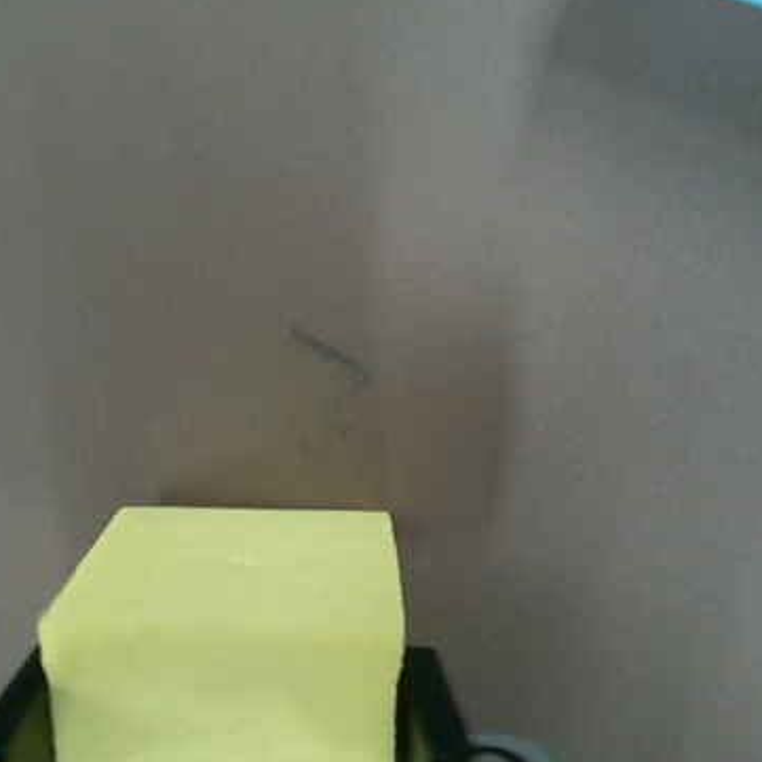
- alignment offset from the gripper axis to the yellow block: Left by 0mm and up by 27mm.
- distance from camera to the yellow block: 131mm.
